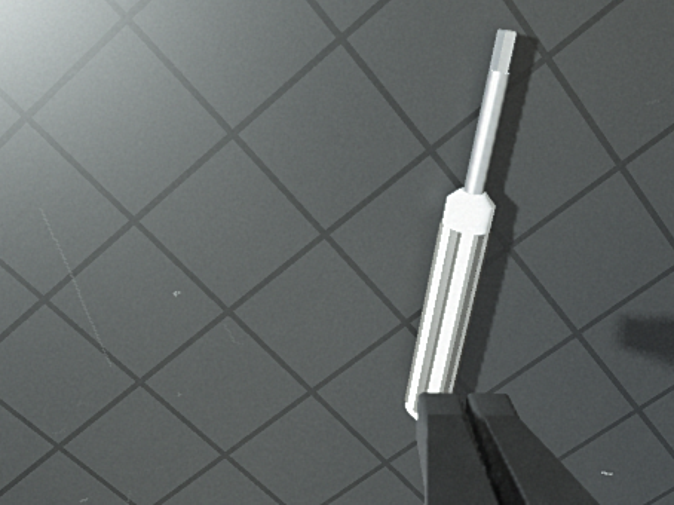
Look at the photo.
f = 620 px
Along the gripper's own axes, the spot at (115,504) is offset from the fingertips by 10.2 cm to the left, 8.2 cm down and 8.2 cm forward.
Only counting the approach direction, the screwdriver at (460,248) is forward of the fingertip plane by 6.1 cm.
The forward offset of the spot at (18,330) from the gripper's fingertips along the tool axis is 7.2 cm.
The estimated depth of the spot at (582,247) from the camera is 18.3 cm.
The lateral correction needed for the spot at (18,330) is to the left.
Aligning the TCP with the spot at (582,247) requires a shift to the right.
